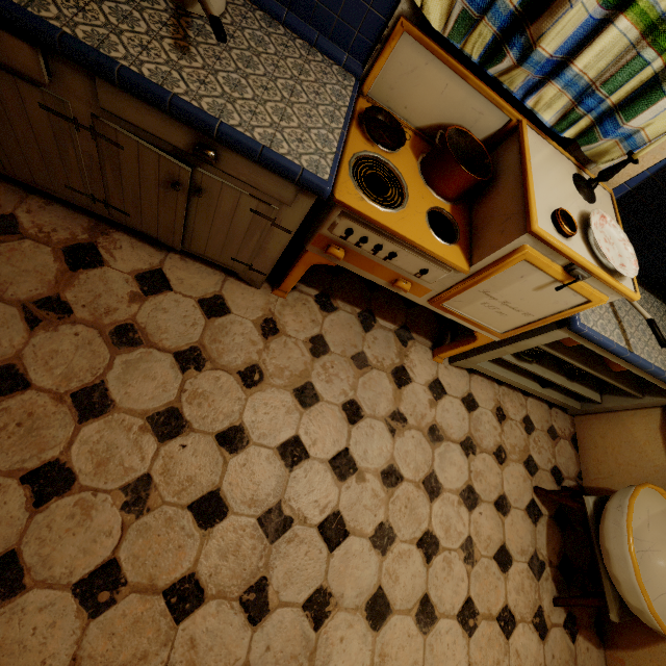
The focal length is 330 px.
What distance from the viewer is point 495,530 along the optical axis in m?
1.94

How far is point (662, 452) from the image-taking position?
6.92 feet

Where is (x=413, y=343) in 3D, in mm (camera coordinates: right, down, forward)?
(511, 69, 2111)

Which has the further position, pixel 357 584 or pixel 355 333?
pixel 355 333

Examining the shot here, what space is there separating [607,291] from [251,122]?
144 centimetres

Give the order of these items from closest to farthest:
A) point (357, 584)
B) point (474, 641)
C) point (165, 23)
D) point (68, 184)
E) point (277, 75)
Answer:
point (165, 23)
point (277, 75)
point (68, 184)
point (357, 584)
point (474, 641)

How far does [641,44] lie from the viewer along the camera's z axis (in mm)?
1081

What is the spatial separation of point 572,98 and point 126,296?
6.35 ft

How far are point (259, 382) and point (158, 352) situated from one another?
0.45 m

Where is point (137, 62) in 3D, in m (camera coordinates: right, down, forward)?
(-0.52, -0.71, 0.88)

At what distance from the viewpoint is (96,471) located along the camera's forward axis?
121 cm

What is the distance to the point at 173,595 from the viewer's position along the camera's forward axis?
1.19 m

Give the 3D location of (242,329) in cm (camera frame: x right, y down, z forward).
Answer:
(-44, -2, 163)

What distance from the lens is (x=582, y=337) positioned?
163 centimetres

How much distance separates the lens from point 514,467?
2166mm

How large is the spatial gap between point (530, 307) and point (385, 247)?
28.6 inches

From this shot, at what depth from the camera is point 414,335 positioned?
7.02 feet

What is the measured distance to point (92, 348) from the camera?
1.32 m

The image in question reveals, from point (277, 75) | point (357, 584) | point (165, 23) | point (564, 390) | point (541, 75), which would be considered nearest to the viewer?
point (165, 23)

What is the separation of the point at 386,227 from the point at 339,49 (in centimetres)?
73

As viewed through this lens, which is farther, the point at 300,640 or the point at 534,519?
the point at 534,519

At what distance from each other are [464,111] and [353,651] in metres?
2.29

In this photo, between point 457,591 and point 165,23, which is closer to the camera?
point 165,23
